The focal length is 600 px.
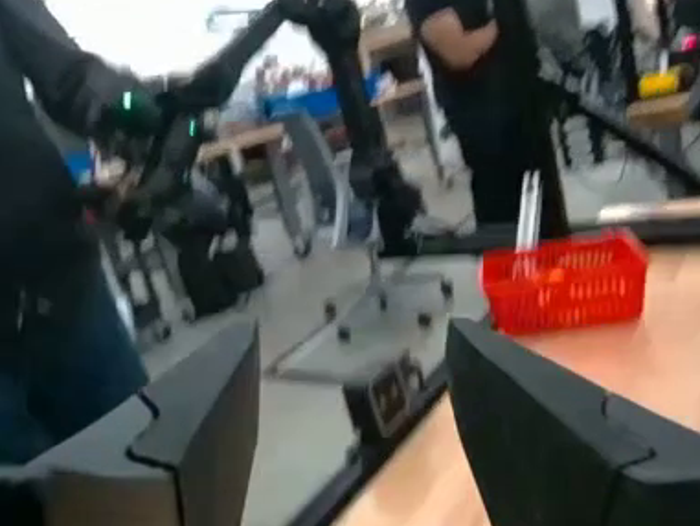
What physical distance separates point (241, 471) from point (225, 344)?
0.062 ft

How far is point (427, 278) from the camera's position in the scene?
3299 millimetres

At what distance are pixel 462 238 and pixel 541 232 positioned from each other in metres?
0.135

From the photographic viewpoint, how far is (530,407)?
0.076 metres

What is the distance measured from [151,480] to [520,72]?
2.532ft

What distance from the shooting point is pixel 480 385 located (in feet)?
0.297

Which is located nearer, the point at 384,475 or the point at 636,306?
the point at 384,475

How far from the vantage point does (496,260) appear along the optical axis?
0.651 metres

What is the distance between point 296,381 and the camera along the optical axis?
8.096 ft

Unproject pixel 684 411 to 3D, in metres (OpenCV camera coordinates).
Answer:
(0.229, 0.101, 0.431)

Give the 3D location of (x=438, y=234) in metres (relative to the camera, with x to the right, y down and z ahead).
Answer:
(0.134, -0.045, 0.935)

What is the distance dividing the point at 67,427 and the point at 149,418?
2.220ft

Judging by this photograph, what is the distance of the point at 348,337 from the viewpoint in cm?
280.7

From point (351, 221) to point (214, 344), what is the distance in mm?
2517

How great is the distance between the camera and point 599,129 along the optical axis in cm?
73.8

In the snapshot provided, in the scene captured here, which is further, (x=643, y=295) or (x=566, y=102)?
(x=566, y=102)

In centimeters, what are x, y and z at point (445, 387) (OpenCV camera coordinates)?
(8.0, 10.5, 52.1)

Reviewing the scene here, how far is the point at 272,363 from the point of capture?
2687mm

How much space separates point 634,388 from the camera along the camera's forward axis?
471 mm

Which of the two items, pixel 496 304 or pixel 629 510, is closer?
pixel 629 510

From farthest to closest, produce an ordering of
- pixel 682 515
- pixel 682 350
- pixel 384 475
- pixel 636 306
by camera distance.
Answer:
pixel 636 306, pixel 682 350, pixel 384 475, pixel 682 515

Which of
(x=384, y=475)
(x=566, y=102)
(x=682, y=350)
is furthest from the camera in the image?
(x=566, y=102)

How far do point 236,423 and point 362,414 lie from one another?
388mm
